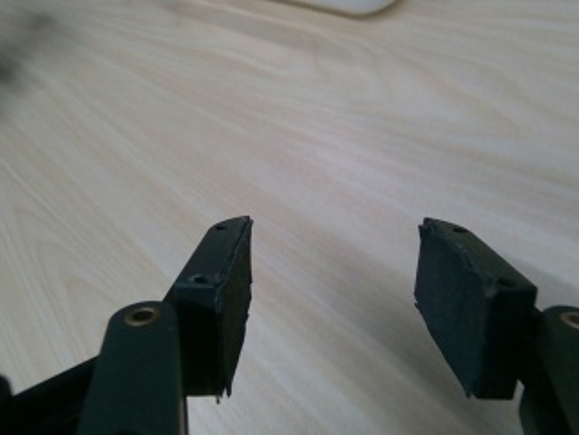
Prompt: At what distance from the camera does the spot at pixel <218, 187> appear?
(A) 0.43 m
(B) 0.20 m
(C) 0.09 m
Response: B

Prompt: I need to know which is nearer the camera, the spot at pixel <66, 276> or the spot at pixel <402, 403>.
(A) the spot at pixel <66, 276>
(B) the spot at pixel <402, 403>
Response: B

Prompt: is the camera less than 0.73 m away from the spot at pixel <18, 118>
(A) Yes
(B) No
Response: A

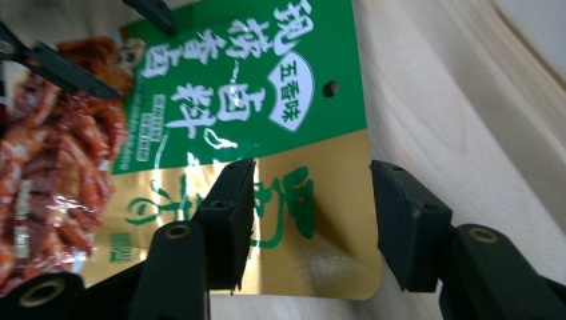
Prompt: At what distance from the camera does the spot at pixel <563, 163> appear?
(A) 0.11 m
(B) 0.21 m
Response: A

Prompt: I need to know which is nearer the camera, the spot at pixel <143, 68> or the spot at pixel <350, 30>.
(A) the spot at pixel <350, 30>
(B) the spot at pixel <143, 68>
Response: A

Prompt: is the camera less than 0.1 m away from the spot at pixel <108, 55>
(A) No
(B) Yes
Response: A

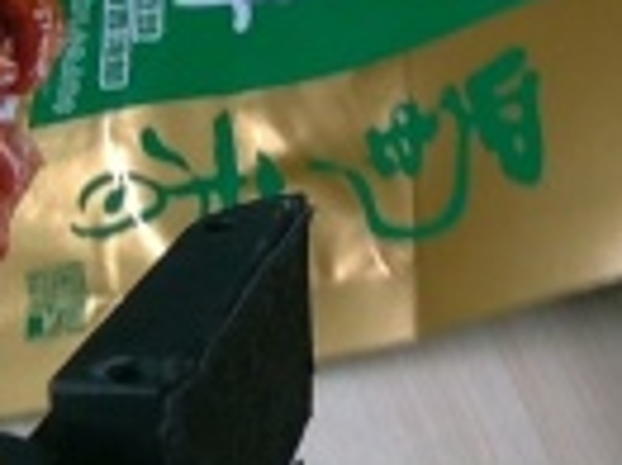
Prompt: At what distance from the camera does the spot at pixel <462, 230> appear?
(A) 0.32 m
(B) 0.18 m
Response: B

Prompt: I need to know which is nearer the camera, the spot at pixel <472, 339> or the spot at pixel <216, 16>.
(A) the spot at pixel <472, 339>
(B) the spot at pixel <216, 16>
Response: A

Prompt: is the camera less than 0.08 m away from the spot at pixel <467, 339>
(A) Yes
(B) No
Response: B

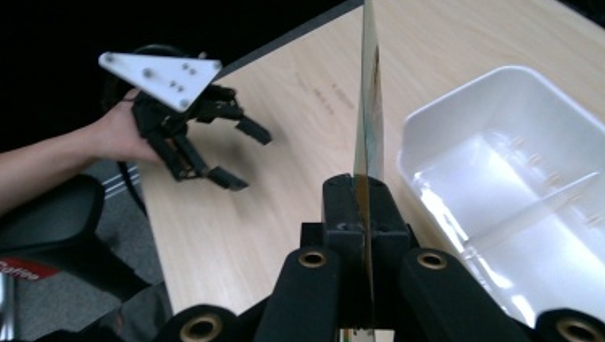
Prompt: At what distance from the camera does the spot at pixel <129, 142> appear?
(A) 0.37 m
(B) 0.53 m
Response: A

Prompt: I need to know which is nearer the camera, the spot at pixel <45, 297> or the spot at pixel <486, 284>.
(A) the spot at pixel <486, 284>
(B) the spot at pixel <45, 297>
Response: A

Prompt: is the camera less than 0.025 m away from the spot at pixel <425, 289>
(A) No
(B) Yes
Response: A

